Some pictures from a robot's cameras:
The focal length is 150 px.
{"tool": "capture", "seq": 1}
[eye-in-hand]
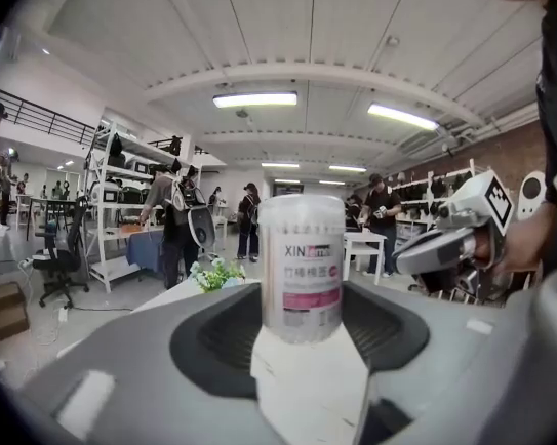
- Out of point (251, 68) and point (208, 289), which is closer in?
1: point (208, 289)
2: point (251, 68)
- 1
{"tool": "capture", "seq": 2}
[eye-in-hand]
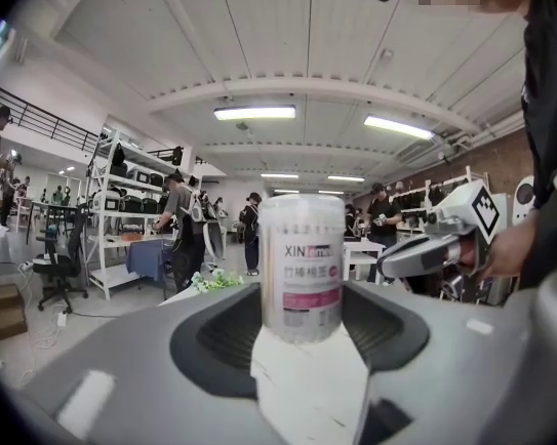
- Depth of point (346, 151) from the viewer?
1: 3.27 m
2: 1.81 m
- 1
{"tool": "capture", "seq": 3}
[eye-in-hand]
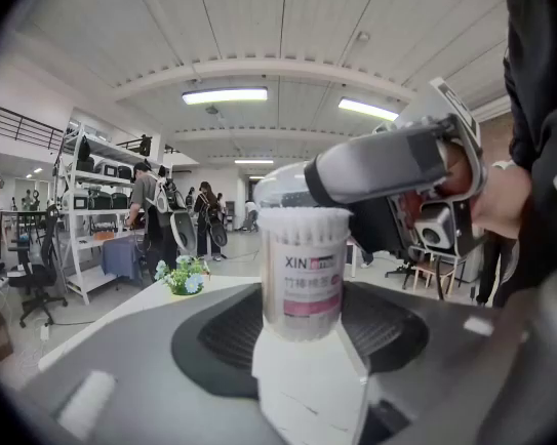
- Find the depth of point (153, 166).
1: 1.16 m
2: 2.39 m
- 2
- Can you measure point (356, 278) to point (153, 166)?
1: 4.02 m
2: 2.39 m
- 1
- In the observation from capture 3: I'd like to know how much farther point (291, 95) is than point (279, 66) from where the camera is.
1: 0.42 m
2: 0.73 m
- 2
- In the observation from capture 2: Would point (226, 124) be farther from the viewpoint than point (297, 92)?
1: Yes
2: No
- 1
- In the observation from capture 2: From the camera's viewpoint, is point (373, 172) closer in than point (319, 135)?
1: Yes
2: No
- 2
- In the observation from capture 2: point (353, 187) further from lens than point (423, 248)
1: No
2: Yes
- 2
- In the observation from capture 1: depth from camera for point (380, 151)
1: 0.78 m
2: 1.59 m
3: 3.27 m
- 3
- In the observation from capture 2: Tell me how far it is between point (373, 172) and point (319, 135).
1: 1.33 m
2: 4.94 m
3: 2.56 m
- 3
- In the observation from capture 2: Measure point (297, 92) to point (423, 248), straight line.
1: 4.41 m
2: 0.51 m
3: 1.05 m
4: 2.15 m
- 4
